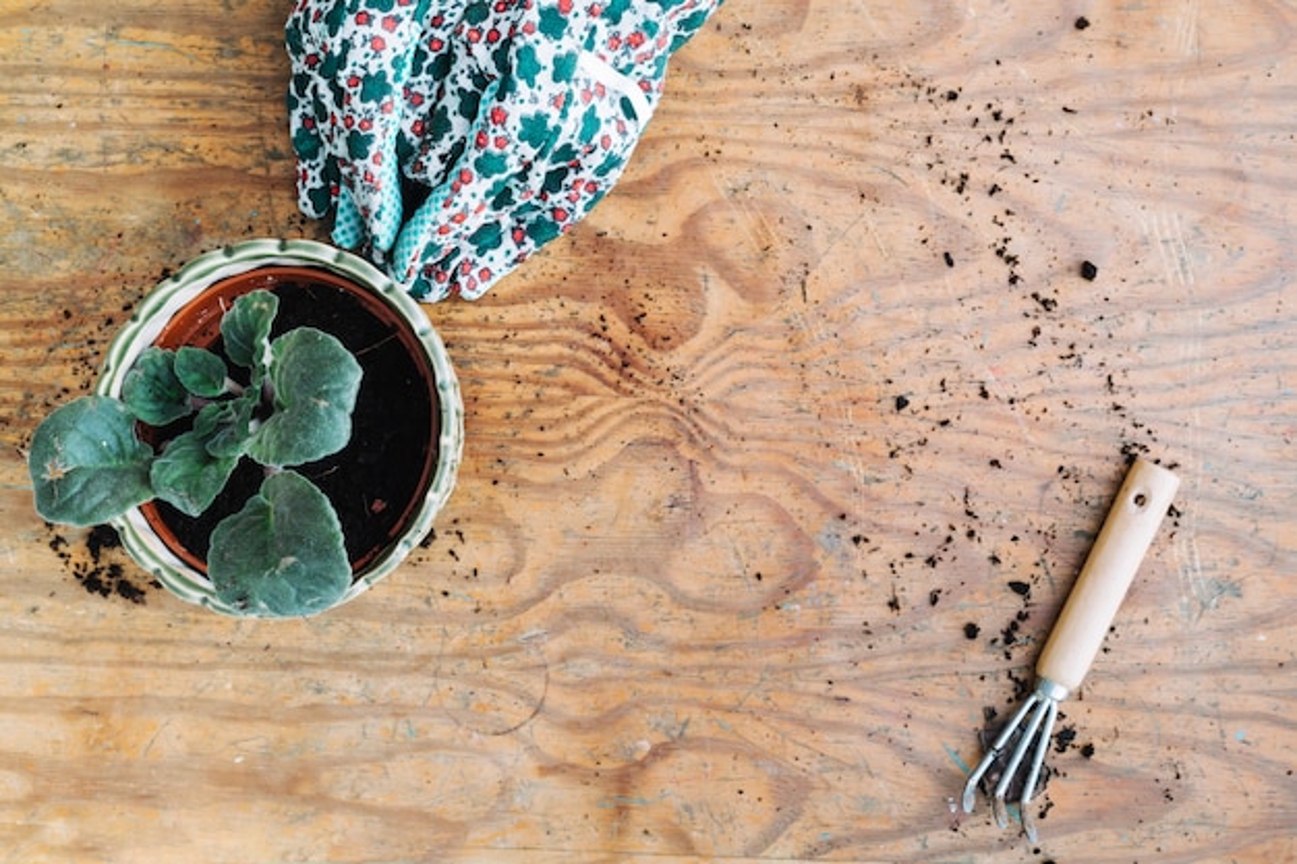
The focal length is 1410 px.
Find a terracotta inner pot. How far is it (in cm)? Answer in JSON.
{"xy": [378, 415], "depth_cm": 67.7}
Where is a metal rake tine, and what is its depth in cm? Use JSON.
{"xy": [1036, 769], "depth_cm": 74.5}
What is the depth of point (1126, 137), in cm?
76.3
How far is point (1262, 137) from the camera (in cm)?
76.4
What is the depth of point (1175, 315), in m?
0.761
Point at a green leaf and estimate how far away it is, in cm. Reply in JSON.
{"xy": [280, 552], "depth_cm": 56.3}
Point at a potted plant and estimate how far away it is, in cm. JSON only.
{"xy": [262, 432], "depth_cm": 56.0}
